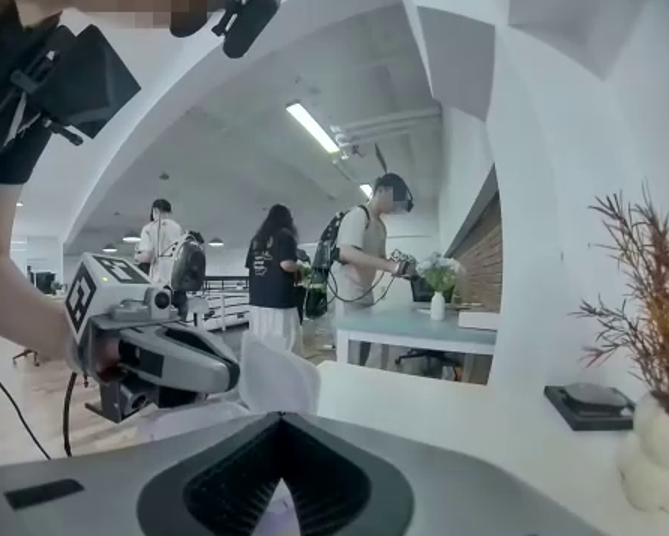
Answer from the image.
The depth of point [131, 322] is 14.5 cm.
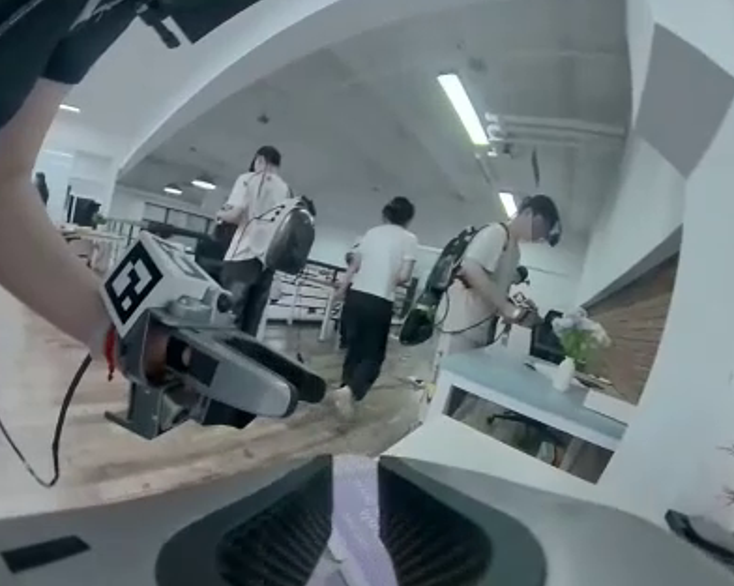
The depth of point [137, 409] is 18.9 cm.
